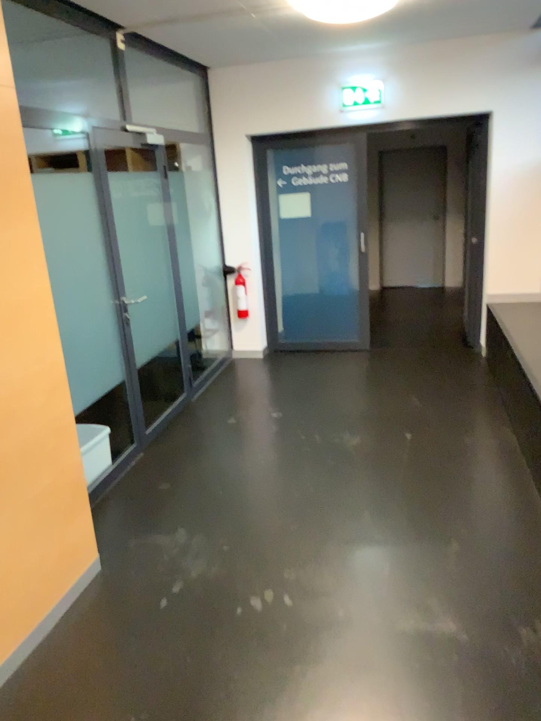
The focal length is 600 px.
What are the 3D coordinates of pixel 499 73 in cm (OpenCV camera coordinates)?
(170, -207, 442)

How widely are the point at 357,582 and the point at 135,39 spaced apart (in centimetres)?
366

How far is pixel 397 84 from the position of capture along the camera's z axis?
184 inches

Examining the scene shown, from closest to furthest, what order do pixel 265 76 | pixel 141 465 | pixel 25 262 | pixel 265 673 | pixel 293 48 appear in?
pixel 265 673
pixel 25 262
pixel 141 465
pixel 293 48
pixel 265 76

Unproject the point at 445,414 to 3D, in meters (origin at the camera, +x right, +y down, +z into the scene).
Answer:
(1.23, 0.43, 4.17)

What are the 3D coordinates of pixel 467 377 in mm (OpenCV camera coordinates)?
(1614, 202, 4844)

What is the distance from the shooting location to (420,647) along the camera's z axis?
2133 mm

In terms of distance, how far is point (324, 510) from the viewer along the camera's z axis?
3.08 metres

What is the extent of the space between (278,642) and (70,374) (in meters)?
3.29

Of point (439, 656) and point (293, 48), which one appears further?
point (293, 48)

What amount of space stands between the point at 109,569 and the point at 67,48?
9.88 ft

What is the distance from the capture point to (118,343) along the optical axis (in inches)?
144

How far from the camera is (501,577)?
2.50 m

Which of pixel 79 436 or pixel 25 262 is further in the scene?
pixel 79 436

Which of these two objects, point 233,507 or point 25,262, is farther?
point 233,507

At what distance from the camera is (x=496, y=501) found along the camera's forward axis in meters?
3.06

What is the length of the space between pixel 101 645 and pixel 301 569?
2.86ft

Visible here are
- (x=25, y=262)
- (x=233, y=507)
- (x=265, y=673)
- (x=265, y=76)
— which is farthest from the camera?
(x=265, y=76)

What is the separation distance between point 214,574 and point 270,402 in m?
2.12

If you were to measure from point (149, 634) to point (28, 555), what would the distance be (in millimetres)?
552

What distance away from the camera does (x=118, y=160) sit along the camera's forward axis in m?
3.64

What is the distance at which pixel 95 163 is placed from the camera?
136 inches

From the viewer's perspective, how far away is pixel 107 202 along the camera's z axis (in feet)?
11.4
